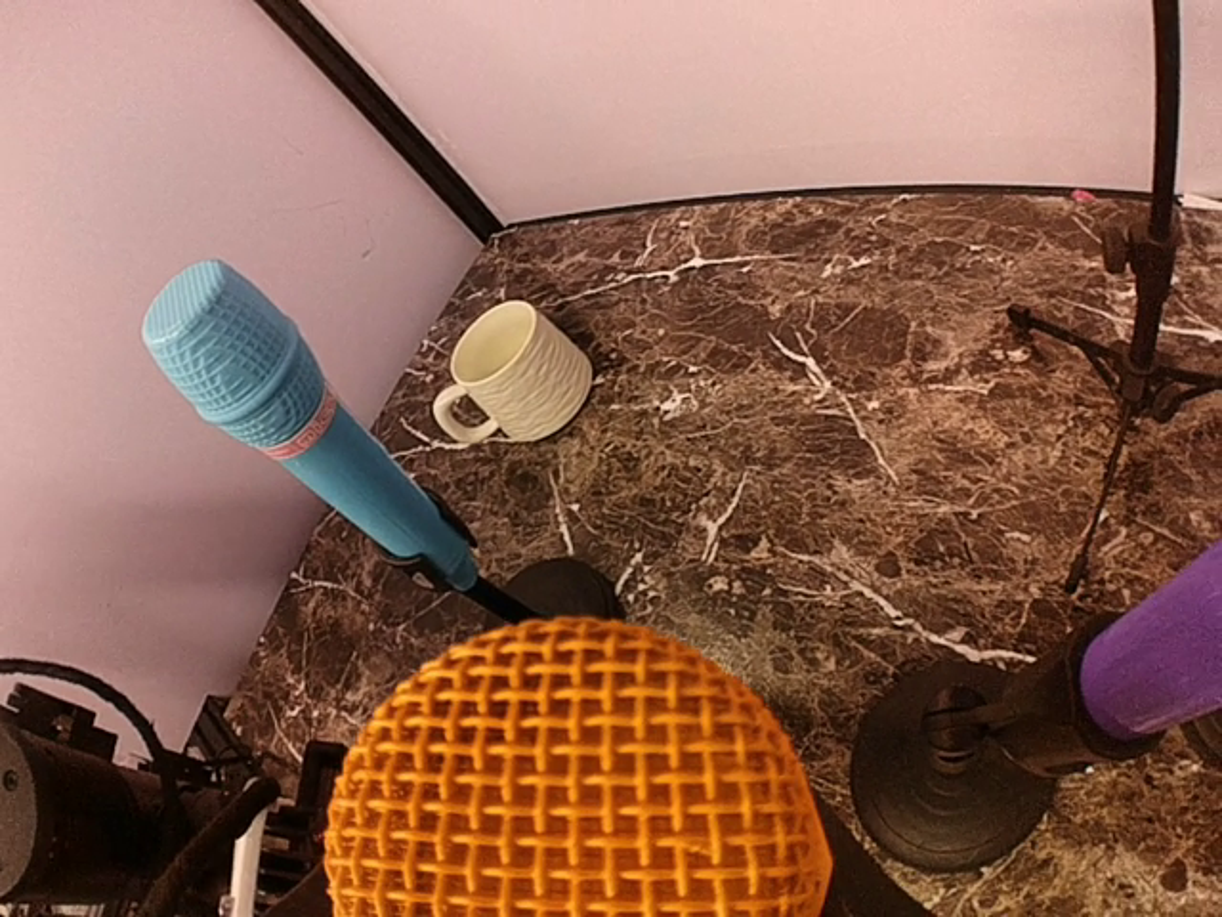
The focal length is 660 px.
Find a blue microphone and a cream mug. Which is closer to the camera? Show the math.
Blue microphone: at (231, 352), depth ≈ 17.5 cm
Cream mug: at (516, 363), depth ≈ 51.1 cm
Depths: 17.5 < 51.1
Closer: blue microphone
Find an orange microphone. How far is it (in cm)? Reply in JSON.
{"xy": [569, 765], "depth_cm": 6.3}
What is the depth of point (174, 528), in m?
0.622
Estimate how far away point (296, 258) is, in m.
0.695
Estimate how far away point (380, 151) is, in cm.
75.3
